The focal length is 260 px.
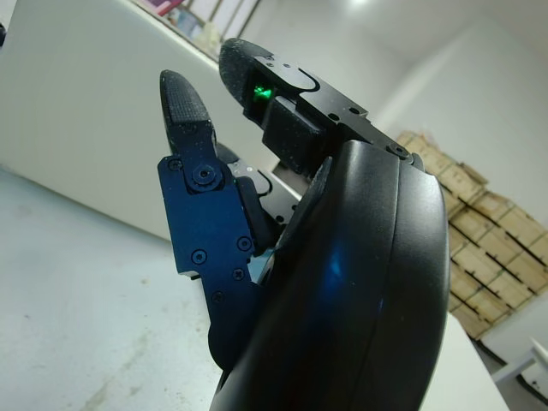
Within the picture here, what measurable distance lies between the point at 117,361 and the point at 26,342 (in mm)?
46

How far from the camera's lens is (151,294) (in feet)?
0.624

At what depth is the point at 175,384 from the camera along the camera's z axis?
0.154 m

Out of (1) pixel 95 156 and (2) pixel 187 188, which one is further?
(1) pixel 95 156

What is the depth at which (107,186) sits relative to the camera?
221 mm

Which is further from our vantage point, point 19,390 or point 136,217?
point 136,217

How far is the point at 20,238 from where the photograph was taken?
166 millimetres

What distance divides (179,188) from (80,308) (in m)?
0.137

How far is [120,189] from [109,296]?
94 millimetres

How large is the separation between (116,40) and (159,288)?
175 millimetres

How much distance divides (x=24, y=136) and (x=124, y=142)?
0.224ft

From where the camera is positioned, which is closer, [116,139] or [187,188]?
[187,188]

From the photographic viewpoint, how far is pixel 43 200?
0.641ft

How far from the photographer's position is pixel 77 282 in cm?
16.6

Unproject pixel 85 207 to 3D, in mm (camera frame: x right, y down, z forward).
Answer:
(-150, 5, 212)

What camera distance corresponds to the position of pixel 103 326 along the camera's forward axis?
15.6 centimetres

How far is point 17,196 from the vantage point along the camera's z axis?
186 millimetres

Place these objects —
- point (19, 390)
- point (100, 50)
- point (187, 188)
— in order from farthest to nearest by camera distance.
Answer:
point (100, 50), point (19, 390), point (187, 188)

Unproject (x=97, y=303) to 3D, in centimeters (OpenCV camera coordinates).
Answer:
(-10.8, 6.5, 16.4)

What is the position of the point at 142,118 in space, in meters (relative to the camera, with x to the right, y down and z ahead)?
(-0.096, -0.064, 0.198)

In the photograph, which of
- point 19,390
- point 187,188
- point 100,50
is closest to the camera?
point 187,188

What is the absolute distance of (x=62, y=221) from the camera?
193 millimetres
